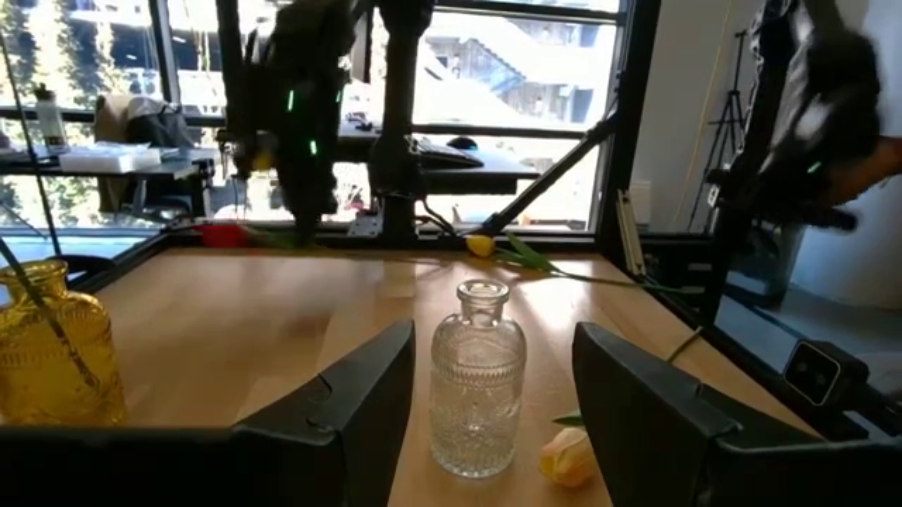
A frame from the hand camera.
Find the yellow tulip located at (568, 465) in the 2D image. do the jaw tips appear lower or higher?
Higher.
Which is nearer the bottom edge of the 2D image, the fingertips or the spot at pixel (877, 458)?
The spot at pixel (877, 458).
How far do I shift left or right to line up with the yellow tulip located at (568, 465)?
6.6cm right.
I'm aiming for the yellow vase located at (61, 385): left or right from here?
Left.
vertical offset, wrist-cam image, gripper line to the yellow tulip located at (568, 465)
18.0cm down.
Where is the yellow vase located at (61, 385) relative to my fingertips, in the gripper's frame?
27.8cm left, 13.0cm down, 16.2cm forward.
